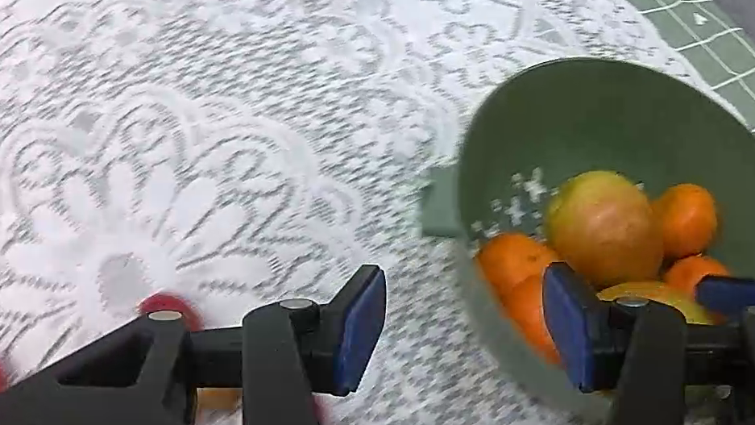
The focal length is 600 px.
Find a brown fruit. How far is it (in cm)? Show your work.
Position in the image: (603, 227)
Endpoints: (548, 238), (655, 219)
Apparent size = sqrt((655 - 548)^2 + (238 - 219)^2) = 109 px
Physical size ≈ 5.5 cm
Distance = focal length * physical size / apparent size = 600 * 5.5 / 109 = 30.3 cm
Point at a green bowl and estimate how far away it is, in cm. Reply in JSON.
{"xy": [557, 122], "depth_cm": 32.9}
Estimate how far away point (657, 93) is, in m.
0.33
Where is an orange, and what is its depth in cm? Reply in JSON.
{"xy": [687, 209], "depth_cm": 31.3}
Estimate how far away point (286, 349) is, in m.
0.09
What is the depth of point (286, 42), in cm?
38.5
